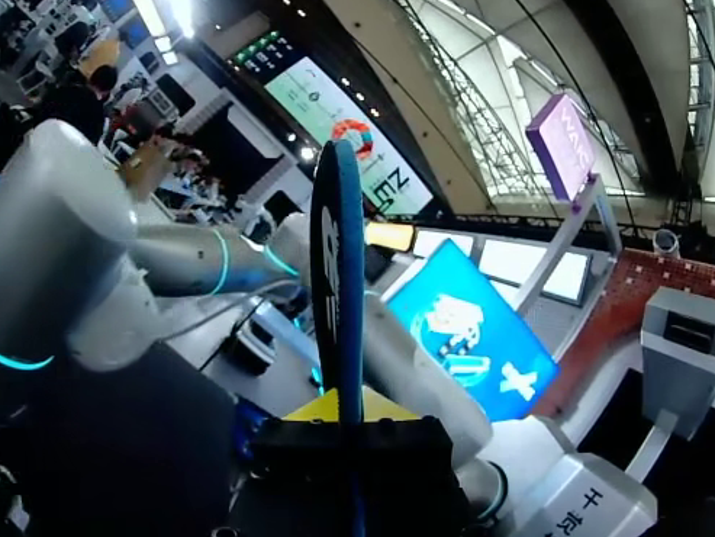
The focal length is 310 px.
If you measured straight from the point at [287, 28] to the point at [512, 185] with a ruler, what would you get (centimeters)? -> Around 623.5 centimeters
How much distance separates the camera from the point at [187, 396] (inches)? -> Around 29.0 inches
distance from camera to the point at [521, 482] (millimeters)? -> Around 359 millimeters
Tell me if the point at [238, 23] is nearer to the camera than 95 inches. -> No
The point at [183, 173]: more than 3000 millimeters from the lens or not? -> Yes
